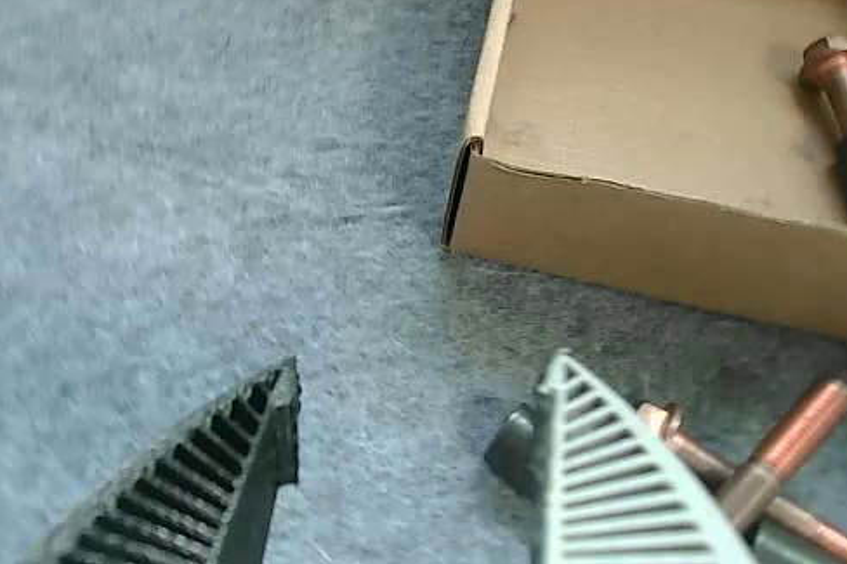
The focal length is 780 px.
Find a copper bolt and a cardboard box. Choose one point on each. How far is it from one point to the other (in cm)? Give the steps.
Copper bolt: pixel (833, 66), depth: about 24.3 cm
Cardboard box: pixel (648, 150), depth: about 24.2 cm
Difference in the image plane: about 6.3 cm
Depth difference = 24.3 - 24.2 = 0.1 cm
Distance = sqrt(difference in the image plane^2 + depth difference^2) = sqrt(6.3^2 + 0.1^2) = 6.3 cm
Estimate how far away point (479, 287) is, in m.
0.223
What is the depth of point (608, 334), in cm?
21.6
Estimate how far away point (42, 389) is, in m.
0.209
